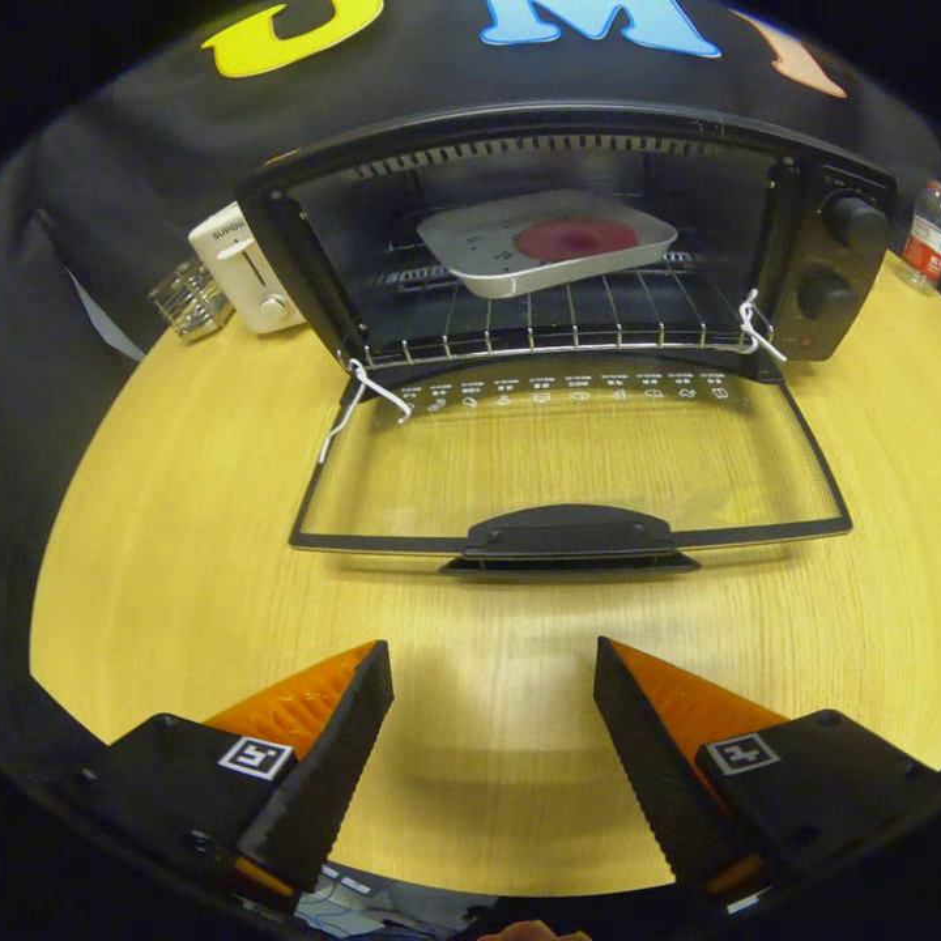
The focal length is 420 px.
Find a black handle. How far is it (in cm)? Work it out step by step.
Pixel: (570, 533)
Opposite edges: (465, 540), (673, 536)
Apparent span = sqrt((673 - 465)^2 + (540 - 536)^2) = 208 px
Physical span ≈ 8.0 cm
Depth = focal length * physical span / apparent span = 420 * 8.0 / 208 = 16.2 cm
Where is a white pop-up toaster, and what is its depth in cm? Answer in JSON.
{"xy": [247, 268], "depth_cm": 27.9}
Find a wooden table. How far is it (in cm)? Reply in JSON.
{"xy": [175, 549], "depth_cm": 23.6}
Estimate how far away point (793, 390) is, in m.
0.228
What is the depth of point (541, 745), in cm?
13.6
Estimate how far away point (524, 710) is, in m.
0.147
